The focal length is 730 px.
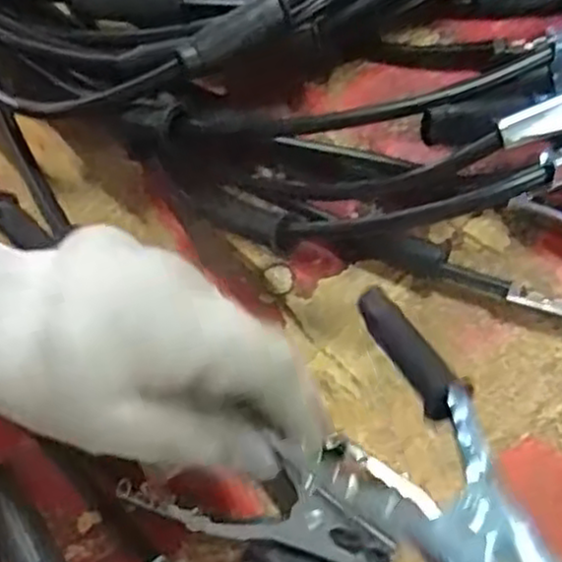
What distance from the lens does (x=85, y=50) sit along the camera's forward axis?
1.414ft

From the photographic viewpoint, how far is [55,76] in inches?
16.99

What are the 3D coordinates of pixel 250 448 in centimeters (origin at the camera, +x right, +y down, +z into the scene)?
(-1.1, 6.2, 26.2)

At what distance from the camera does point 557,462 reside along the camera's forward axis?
35.6 centimetres

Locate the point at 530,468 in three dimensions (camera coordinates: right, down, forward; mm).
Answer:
(128, 97, 355)

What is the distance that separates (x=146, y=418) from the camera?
0.25 metres

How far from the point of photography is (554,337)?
383 mm

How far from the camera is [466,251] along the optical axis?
16.00 inches

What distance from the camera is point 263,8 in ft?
1.27

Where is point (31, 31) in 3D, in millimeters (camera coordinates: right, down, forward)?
(-138, -137, 443)

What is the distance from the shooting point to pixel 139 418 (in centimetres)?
25.1

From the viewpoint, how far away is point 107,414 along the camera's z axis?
248 mm
